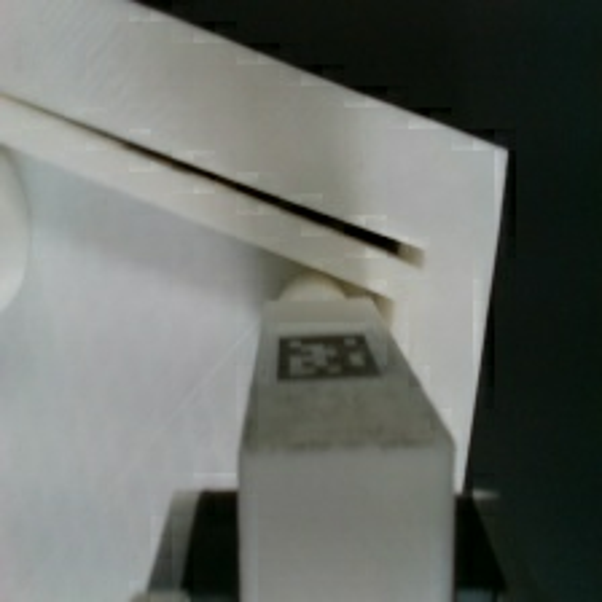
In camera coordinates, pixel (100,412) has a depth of 14.6 cm.
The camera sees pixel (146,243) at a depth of 14.2 cm.
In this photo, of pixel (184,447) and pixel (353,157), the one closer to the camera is pixel (353,157).
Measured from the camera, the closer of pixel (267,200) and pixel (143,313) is pixel (267,200).
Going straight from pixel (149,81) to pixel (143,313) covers 4.8 cm.
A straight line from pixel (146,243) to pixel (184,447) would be 4.2 cm long.
